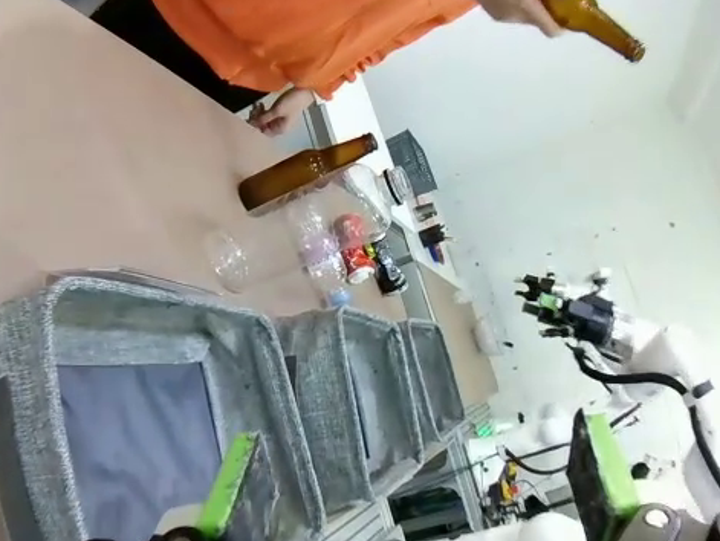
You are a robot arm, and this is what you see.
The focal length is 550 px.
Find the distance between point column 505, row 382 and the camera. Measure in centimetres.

354.4 cm

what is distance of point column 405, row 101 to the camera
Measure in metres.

2.953 m

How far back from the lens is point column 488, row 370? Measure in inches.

107.8 in

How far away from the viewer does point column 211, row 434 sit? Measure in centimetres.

47.9 cm

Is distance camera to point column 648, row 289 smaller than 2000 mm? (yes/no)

no

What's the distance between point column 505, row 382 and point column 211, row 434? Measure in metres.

3.311 m

